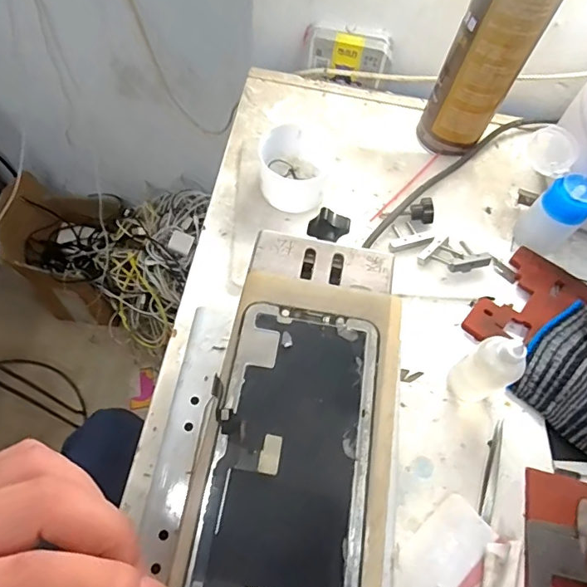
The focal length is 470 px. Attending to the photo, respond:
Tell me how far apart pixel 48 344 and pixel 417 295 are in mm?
1126

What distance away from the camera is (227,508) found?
0.191m

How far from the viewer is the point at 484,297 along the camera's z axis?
0.418 meters

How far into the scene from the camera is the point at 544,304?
41.5cm

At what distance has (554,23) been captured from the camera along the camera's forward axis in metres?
0.457

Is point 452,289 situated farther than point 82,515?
Yes

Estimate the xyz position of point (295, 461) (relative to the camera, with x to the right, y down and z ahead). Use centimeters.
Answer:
(0.1, 7.1, 20.0)

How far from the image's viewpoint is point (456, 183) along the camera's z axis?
470 millimetres

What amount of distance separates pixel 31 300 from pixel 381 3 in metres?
1.123

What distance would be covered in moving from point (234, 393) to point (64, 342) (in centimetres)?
116.8

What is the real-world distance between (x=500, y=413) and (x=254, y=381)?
0.820 ft

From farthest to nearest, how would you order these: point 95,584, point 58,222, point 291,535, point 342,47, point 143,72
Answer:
point 58,222
point 143,72
point 342,47
point 291,535
point 95,584

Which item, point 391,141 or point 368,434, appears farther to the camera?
point 391,141

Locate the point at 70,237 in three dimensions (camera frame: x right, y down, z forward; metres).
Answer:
(-0.550, -0.139, 1.164)

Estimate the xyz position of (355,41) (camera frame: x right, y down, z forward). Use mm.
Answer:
(65, -263, 492)

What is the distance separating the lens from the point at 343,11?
0.488m

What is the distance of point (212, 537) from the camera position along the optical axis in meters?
0.185

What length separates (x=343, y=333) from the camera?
0.227 m

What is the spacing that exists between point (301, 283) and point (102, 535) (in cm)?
13.8

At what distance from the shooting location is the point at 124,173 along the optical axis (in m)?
1.038

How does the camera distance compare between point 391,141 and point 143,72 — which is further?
point 143,72

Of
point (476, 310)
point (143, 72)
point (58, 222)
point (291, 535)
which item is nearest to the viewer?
point (291, 535)

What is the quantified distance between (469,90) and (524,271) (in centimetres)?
17.4
